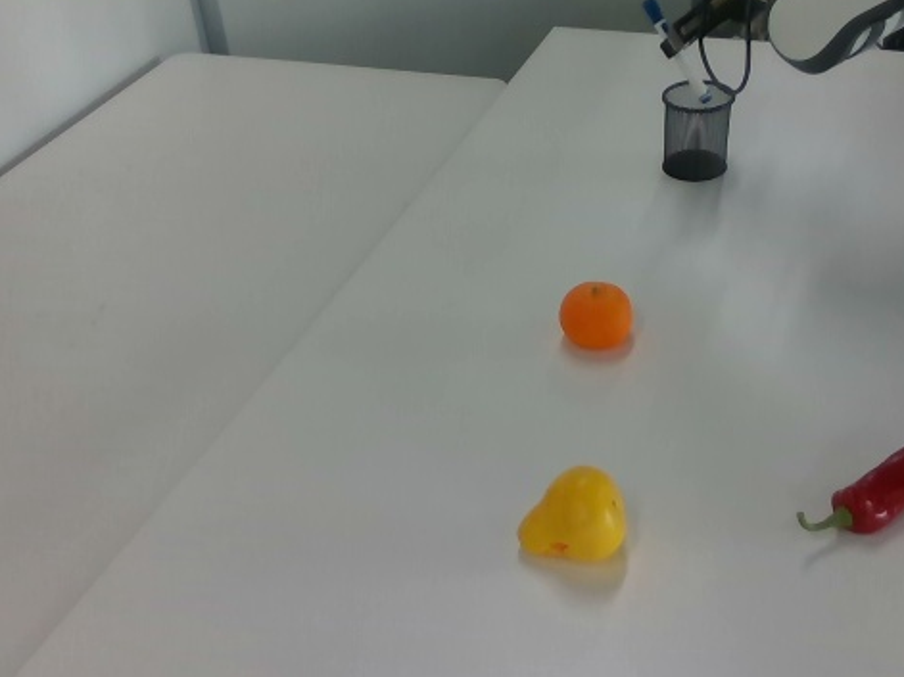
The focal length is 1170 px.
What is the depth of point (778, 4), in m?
1.126
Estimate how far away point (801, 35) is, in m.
1.116
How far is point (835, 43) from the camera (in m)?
1.106
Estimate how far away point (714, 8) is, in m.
1.303
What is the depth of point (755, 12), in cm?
129.0
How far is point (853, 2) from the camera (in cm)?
107.4
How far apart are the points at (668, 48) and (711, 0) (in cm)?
11.4
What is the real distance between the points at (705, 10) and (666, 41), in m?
0.094
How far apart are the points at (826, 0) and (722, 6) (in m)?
0.219
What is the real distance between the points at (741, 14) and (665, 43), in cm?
13.3
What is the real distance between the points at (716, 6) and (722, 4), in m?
0.008
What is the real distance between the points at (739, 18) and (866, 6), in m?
0.248
